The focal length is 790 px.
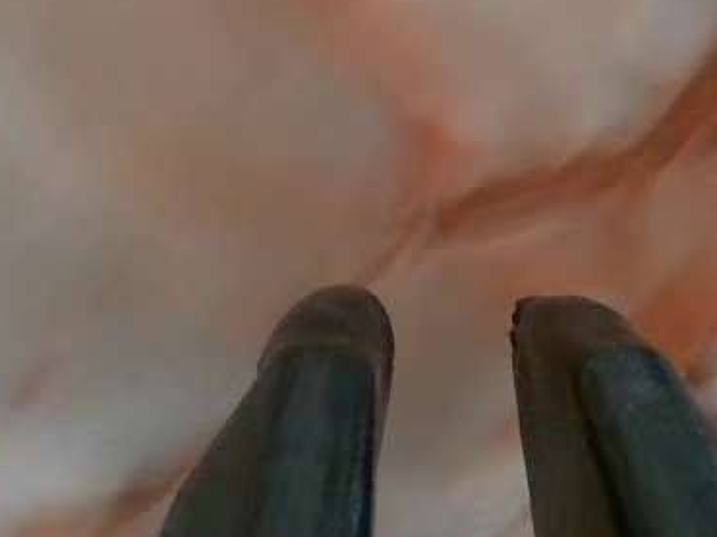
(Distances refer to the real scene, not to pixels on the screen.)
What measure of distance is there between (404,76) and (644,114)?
0.121ft

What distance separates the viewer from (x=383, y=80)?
10.2cm

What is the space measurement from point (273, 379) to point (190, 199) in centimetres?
4.3

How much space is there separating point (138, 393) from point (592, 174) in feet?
0.254

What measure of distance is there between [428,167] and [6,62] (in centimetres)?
5.5

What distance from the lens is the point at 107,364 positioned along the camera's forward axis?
0.386 feet

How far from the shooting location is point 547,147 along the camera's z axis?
0.112 meters

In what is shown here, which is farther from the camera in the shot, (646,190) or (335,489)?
(646,190)

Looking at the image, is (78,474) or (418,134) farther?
(78,474)

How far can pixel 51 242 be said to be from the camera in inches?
4.19

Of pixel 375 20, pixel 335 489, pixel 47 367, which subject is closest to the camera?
pixel 335 489

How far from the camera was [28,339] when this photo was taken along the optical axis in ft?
0.376

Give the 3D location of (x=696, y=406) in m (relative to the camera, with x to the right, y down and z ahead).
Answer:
(0.030, 0.012, 0.069)

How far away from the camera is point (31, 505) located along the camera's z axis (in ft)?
0.433

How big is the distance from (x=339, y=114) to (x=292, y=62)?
0.035 feet

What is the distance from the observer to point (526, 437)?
0.088 m

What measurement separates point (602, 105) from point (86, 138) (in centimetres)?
7.0

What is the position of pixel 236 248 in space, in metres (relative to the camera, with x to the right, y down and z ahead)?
(-0.017, -0.003, 0.109)

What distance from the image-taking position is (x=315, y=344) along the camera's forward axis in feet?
0.243

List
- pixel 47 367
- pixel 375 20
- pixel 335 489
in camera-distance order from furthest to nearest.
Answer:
pixel 47 367 > pixel 375 20 > pixel 335 489

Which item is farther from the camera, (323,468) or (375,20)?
(375,20)

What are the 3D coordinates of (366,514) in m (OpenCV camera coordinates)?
(0.001, 0.019, 0.061)

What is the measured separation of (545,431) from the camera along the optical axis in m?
0.076
